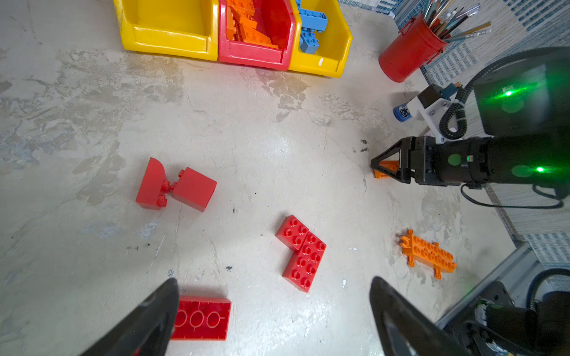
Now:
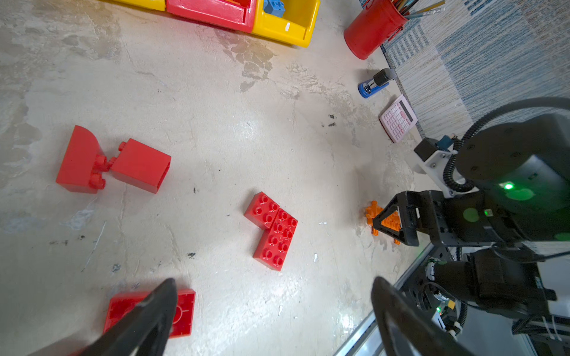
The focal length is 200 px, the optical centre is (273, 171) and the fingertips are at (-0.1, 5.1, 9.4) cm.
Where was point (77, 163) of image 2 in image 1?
[149, 186]
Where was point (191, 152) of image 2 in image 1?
[232, 177]
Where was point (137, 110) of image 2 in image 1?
[192, 142]
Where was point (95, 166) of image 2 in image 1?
[161, 189]
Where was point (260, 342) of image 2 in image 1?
out of view
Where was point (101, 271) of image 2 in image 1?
[160, 275]
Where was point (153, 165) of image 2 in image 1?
[202, 189]
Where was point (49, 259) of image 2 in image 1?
[125, 260]
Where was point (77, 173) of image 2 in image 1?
[148, 194]
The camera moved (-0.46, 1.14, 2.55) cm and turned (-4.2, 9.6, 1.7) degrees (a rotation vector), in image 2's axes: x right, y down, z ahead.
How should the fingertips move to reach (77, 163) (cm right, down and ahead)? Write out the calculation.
Match in image 1: (149, 186)
Lens distortion: small
Without the rotation = (149, 186) rotated by (4.2, -9.6, -1.7) degrees = (98, 177)
Parallax in x = 98 - 77 = 21 px
Pixels from centre = 98 - 273 = -175 px
Depth = (focal length * move right - pixels from centre * move ahead) / parallax = (200 * (-0.46) - (-175) * 2.55) / 21 = (-92 - (-446.25)) / 21 = 354.25 / 21 = 16.9 cm
Right of the camera = (x - centre x) * depth / focal length = (77 - 273) * 16.9 / 200 = -16.6 cm
Down from the camera = (y - centre y) * depth / focal length = (163 - 171) * 16.9 / 200 = -0.7 cm
Offset = (right, down, depth) - fingertips = (-16.6, -0.7, 16.9) - (-0.1, 5.1, 9.4) = (-16.5, -5.8, 7.5) cm
If I closed now, would that point be between the fingertips? no
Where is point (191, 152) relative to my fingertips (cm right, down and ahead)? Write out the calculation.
Match in image 1: (232, 177)
Lens distortion: small, but non-square pixels can throw off triangulation
Depth by eye ~ 24.2 cm
Right of the camera = (x - centre x) * depth / focal length = (191 - 273) * 24.2 / 200 = -9.9 cm
Down from the camera = (y - centre y) * depth / focal length = (152 - 171) * 24.2 / 200 = -2.3 cm
Offset = (right, down, depth) - fingertips = (-9.9, -2.3, 24.2) - (-0.1, 5.1, 9.4) = (-9.8, -7.4, 14.8) cm
If I closed now, would that point be between the fingertips? no
